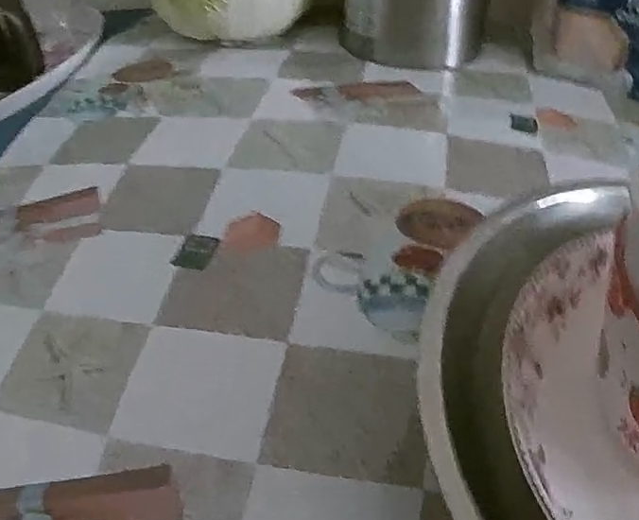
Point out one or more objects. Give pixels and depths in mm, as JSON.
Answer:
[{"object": "wide dark plate", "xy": [470, 386], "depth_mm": 175}]

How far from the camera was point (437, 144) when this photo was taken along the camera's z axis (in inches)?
14.47

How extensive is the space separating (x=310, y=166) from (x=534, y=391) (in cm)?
20.6

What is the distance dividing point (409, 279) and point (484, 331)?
94 mm

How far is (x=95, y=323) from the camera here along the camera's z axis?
26.8 cm

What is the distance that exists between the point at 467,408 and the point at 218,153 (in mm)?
251

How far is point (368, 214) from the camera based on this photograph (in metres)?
0.318

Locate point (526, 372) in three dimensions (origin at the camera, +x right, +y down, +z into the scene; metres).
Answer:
(0.072, 0.038, 0.189)

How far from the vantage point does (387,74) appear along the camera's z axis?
44.3cm

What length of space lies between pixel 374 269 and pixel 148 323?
0.113m

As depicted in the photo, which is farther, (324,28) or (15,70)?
(324,28)

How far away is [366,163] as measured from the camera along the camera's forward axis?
13.85 inches

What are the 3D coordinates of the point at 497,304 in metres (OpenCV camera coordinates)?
(0.063, 0.015, 0.200)

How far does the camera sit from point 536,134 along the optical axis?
14.99 inches

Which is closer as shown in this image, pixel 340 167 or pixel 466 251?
pixel 466 251

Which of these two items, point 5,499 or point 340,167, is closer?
point 5,499

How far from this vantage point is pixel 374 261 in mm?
293

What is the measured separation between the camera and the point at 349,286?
0.281 metres
